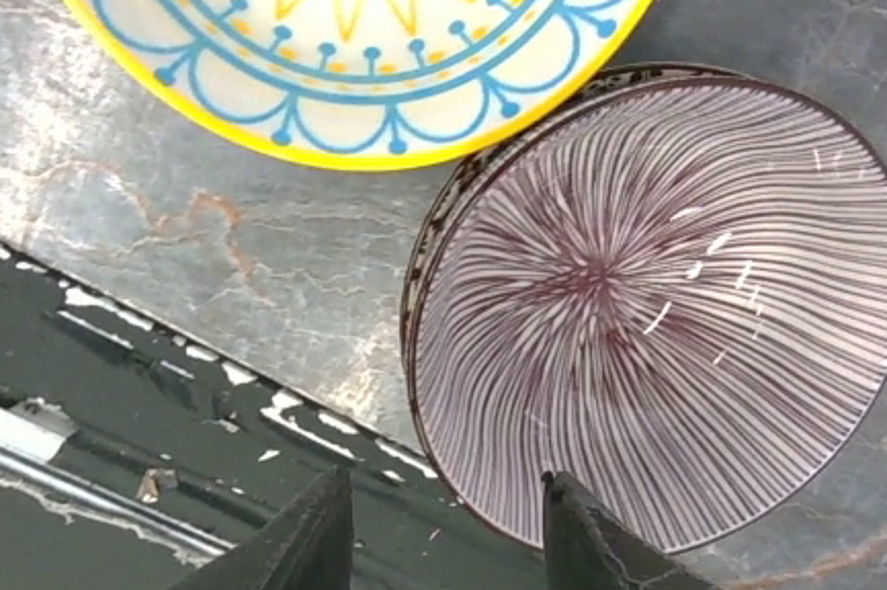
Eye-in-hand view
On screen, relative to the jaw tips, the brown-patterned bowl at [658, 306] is higher.
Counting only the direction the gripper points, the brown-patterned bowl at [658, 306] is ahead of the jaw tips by 68 mm.
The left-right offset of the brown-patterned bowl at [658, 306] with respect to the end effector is 54 mm right.
